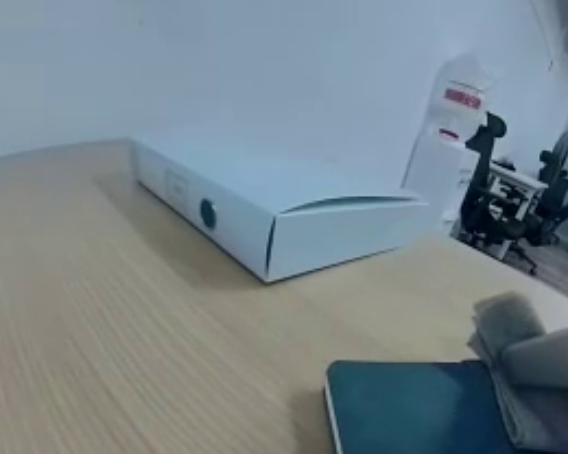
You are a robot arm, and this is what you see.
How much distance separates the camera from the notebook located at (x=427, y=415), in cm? 13.8 cm.
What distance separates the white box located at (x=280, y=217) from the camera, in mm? 245 mm.
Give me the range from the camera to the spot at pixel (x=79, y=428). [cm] 13.6 cm.
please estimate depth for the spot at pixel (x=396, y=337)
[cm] 22.8 cm.
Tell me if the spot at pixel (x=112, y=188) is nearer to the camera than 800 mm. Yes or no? Yes.
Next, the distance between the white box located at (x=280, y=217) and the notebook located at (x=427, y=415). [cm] 16.5 cm.
